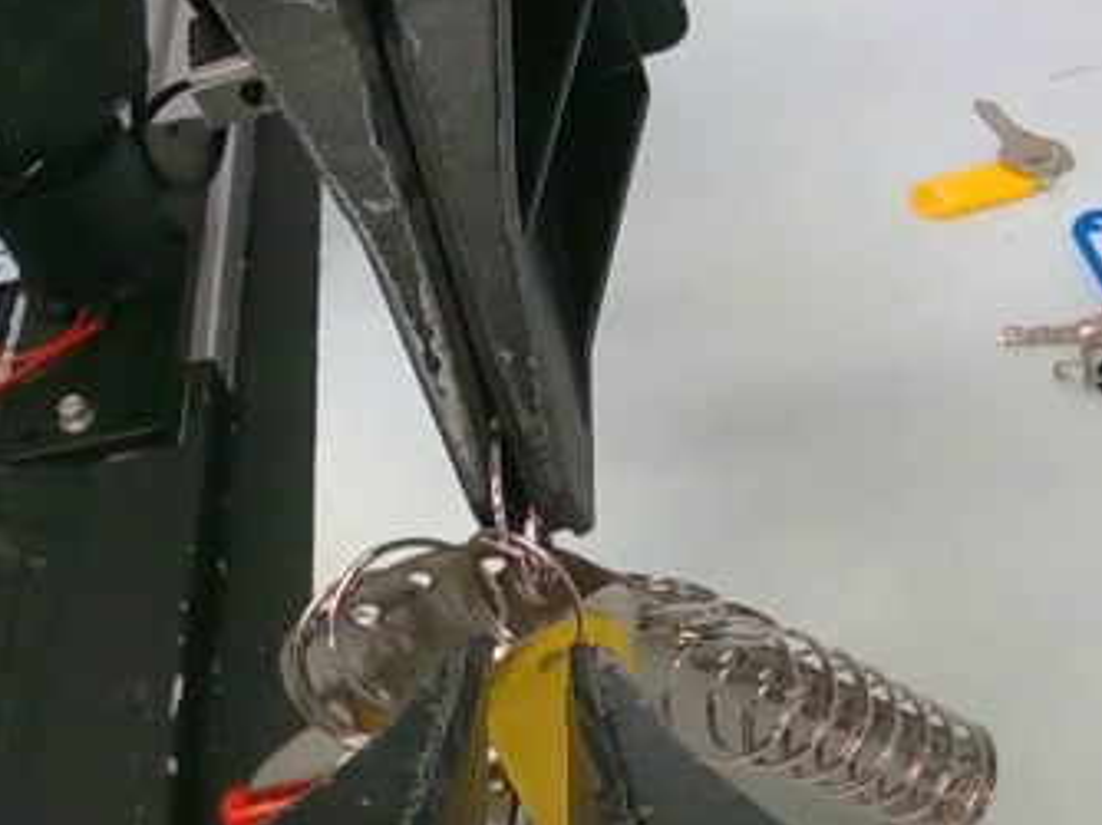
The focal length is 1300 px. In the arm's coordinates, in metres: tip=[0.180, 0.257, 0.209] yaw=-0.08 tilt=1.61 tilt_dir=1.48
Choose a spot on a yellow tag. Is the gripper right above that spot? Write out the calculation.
Yellow tag: pixel (532, 681)
Where the gripper would land: (542, 726)
Gap right in the picture ≈ 0.000 m
Gap up in the picture ≈ 0.005 m
Picture right, in the arm's axes = (cos(yaw), sin(yaw)) = (cos(-0.08), sin(-0.08)) = (0.997, -0.080)
Picture up, in the arm's axes = (-sin(yaw), cos(yaw)) = (0.080, 0.997)
Move = gap right · picture right + gap up · picture up = 0.000 · (0.997, -0.080) + 0.005 · (0.080, 0.997) = (0.000, 0.005) m
Target = tip + move = (0.180, 0.257) + (0.000, 0.005) = (0.180, 0.262) m
Distance to move = √(0.000² + 0.005²) = 0.005 m
Lined up (within 0.02 m)? 0.005 < 0.02, so yes
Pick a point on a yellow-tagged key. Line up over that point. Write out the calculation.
Yellow-tagged key: pixel (978, 186)
Where the gripper would land: (542, 726)
Gap right in the picture ≈ 0.139 m
Gap up in the picture ≈ 0.321 m
Picture right, in the arm's axes = (cos(yaw), sin(yaw)) = (cos(-0.08), sin(-0.08)) = (0.997, -0.080)
Picture up, in the arm's axes = (-sin(yaw), cos(yaw)) = (0.080, 0.997)
Move = gap right · picture right + gap up · picture up = 0.139 · (0.997, -0.080) + 0.321 · (0.080, 0.997) = (0.164, 0.309) m
Target = tip + move = (0.180, 0.257) + (0.164, 0.309) = (0.344, 0.566) m
Distance to move = √(0.164² + 0.309²) = 0.350 m
Already lined up (within 0.02 m)? 0.350 ≥ 0.02, so no
